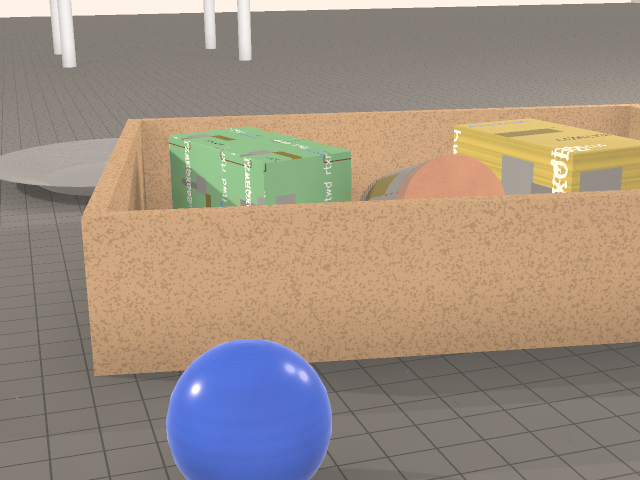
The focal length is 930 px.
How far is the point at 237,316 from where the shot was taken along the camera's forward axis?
0.428 m

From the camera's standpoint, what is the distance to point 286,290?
1.402ft

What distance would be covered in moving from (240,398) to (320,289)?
141 mm

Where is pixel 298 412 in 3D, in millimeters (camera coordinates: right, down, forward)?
(-7, 55, 298)

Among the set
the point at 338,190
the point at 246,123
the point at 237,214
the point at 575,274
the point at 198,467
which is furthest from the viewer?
the point at 246,123

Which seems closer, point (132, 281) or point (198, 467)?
point (198, 467)

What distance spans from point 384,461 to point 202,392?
8.7cm

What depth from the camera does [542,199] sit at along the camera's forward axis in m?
0.431

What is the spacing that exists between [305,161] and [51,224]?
242 millimetres

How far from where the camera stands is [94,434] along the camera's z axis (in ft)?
1.219

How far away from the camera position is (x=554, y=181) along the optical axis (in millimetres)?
548

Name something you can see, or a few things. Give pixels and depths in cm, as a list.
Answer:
- ball (249, 415): 29.2 cm

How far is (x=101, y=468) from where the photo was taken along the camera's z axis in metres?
0.346

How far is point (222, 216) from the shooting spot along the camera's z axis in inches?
16.30

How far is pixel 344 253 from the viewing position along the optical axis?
0.426m

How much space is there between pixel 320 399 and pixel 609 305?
0.661 feet

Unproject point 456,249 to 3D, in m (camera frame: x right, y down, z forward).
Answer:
(0.064, 0.004, 0.433)

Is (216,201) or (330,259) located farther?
(216,201)
